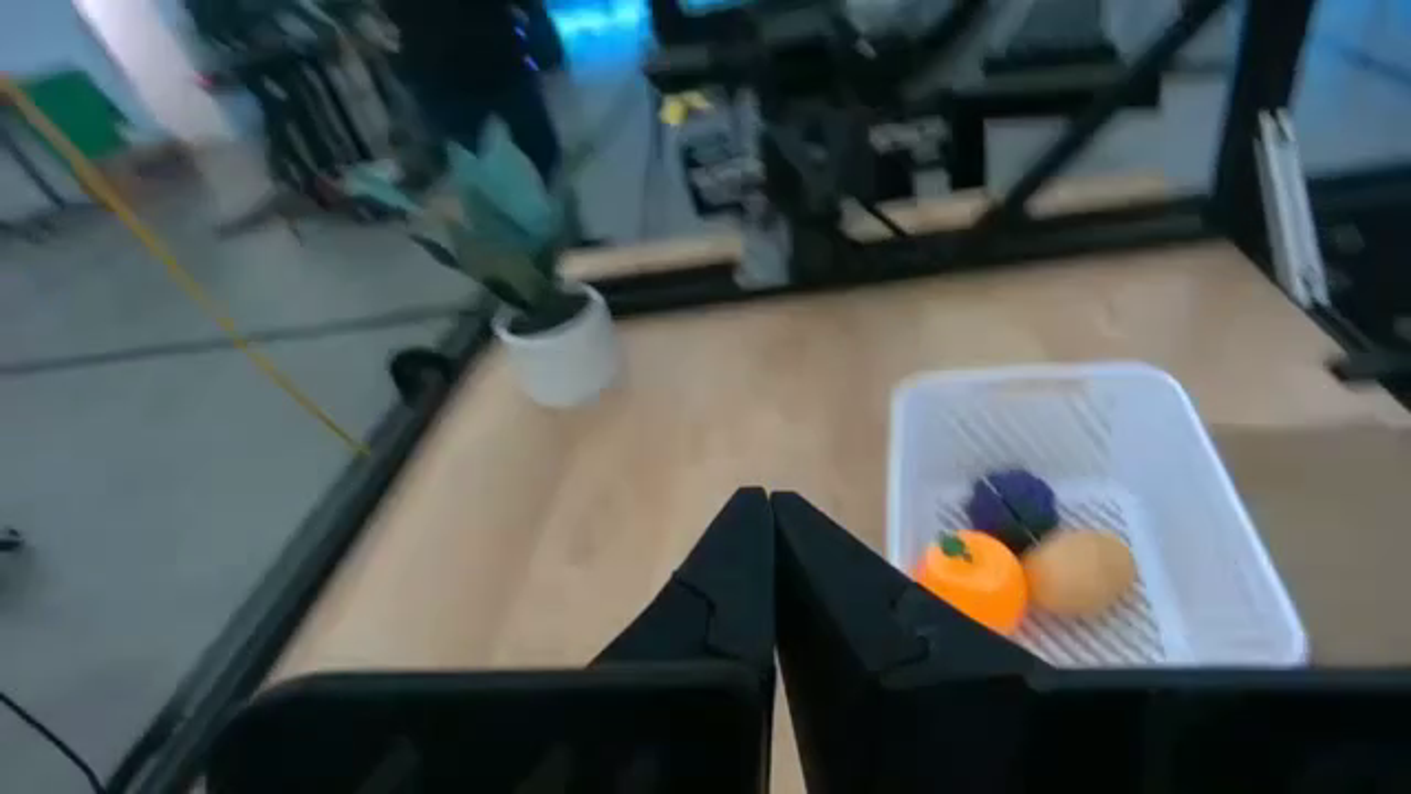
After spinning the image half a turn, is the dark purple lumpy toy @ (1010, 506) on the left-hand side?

Yes.

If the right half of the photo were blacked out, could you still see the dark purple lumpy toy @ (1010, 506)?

No.

